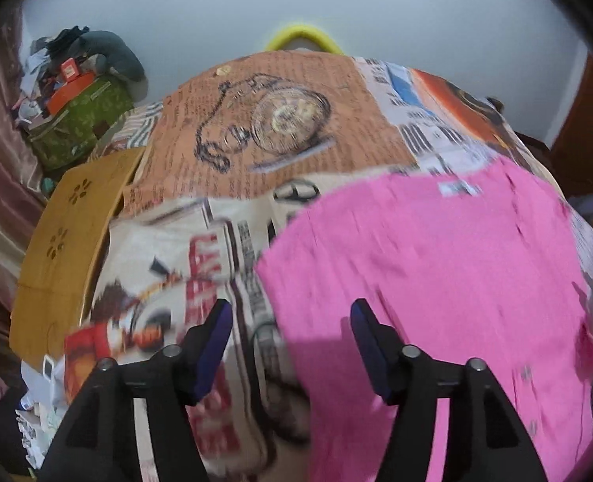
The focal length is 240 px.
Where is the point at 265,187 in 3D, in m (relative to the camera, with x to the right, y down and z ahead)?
(-0.041, -0.071, 0.313)

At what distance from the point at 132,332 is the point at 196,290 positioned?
0.079m

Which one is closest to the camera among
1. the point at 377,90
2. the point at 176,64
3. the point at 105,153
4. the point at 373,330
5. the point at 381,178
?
the point at 373,330

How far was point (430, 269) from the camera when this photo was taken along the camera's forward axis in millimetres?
160

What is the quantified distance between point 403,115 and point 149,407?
0.426 meters

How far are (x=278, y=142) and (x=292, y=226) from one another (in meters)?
0.187

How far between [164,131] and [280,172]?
0.826 feet

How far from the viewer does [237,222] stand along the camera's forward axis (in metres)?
0.289

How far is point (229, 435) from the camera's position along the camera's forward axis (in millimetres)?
115

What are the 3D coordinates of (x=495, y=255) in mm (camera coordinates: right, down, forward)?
(164, 12, 149)

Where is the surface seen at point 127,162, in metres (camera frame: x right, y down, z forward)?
(-0.364, -0.172, 0.410)

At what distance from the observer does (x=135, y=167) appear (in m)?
0.402

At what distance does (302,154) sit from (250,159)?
0.256 ft

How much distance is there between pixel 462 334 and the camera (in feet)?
0.404

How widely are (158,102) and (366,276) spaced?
2.601 feet

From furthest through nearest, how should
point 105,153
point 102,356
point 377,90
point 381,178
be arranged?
point 105,153
point 377,90
point 381,178
point 102,356

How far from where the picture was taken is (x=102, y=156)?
44.3cm

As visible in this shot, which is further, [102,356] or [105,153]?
[105,153]

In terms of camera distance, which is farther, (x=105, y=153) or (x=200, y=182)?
(x=105, y=153)

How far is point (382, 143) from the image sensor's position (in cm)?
29.1

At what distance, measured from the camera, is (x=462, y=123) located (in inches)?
13.21

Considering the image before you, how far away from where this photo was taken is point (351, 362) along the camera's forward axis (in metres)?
0.131

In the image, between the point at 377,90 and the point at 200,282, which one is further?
the point at 377,90
